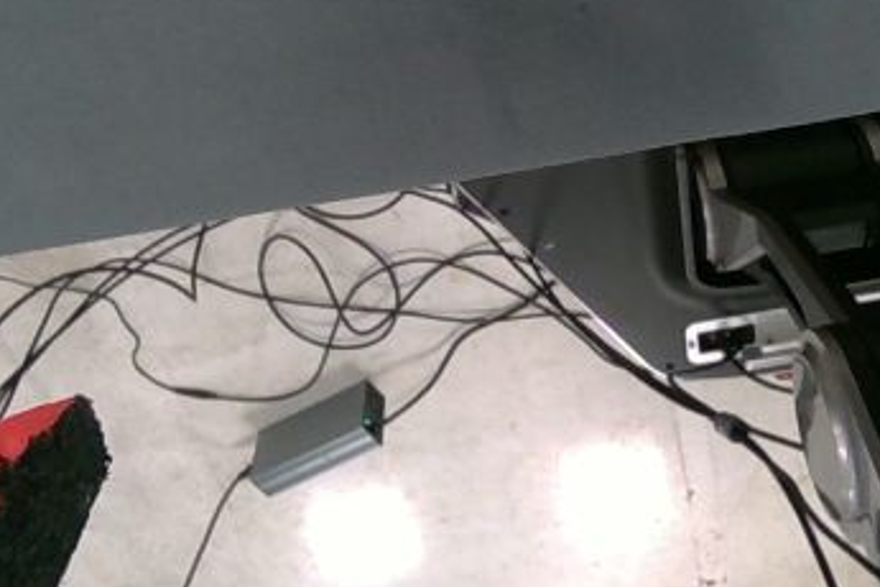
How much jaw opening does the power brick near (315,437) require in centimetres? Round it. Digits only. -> 11
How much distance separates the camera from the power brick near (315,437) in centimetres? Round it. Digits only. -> 154
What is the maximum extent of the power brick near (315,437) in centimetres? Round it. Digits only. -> 24
